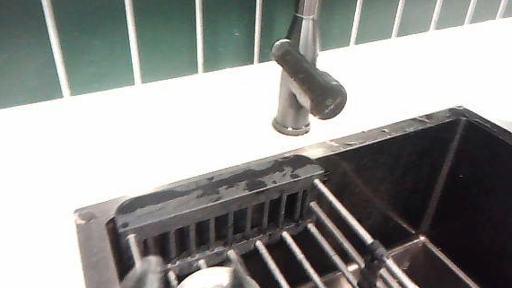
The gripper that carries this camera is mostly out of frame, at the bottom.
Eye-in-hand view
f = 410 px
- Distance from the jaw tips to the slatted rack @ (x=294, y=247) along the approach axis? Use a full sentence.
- The slatted rack @ (x=294, y=247) lies ahead of the gripper tips, along the gripper axis, by 23.9 centimeters.
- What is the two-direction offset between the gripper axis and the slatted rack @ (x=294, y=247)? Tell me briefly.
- It's 7.1 centimeters right and 25.0 centimeters down.
